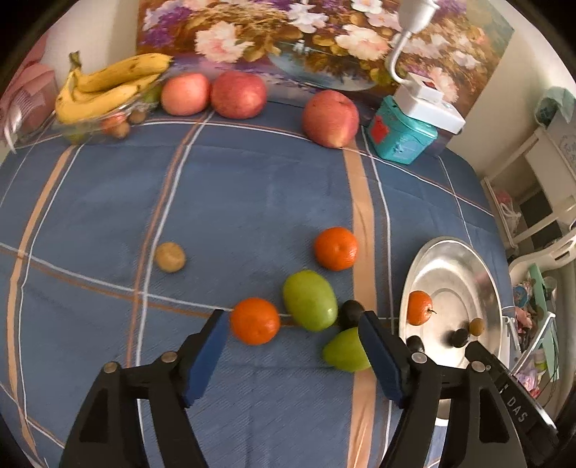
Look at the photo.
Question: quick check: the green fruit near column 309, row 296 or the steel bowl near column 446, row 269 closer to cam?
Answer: the green fruit

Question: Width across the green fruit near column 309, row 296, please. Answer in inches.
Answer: ~1.5in

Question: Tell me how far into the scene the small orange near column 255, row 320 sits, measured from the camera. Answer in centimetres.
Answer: ~15.0cm

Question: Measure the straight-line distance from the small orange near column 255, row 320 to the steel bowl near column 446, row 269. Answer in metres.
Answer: ~0.260m

